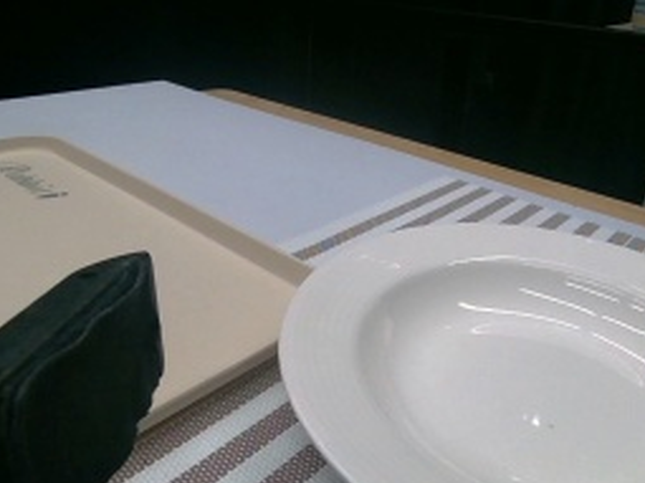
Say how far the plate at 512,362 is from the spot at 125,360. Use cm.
20
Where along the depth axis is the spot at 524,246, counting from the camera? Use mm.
287
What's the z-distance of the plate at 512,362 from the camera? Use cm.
24
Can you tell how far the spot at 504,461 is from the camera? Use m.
0.19
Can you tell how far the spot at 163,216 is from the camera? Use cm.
38
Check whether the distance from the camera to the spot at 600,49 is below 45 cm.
No
